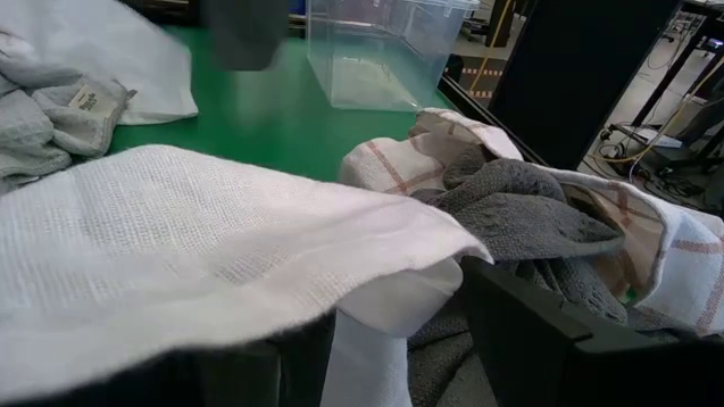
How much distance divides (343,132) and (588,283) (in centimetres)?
32.0

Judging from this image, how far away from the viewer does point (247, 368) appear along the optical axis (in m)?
0.05

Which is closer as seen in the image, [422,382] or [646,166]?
[422,382]

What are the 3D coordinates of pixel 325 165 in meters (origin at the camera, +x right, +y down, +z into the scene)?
(-0.038, -0.040, 0.383)

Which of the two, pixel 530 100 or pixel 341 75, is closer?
pixel 341 75

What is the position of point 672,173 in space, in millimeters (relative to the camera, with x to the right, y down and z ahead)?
(1987, -193, 2319)

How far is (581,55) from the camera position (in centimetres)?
198.0

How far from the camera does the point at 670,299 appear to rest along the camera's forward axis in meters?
0.22

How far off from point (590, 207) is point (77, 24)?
47.8cm

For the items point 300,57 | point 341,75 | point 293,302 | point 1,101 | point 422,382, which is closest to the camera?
point 293,302

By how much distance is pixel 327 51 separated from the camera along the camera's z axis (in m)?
0.46

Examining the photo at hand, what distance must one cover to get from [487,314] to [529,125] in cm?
246.6

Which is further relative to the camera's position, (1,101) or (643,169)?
(643,169)

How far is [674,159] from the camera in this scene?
226.7cm

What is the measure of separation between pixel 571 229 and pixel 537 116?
7.536ft

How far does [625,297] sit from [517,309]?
0.609ft

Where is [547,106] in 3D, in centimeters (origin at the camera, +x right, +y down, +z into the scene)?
(109.7, -57.5, 216.0)

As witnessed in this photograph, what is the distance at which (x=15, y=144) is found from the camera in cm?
29.1

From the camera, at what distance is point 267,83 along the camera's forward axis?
0.52m

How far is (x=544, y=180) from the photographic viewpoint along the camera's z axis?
218mm

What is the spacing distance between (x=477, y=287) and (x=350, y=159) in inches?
9.02

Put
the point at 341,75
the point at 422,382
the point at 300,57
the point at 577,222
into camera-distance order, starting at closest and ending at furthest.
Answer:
the point at 422,382 < the point at 577,222 < the point at 341,75 < the point at 300,57

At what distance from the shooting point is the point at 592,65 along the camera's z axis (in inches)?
76.07
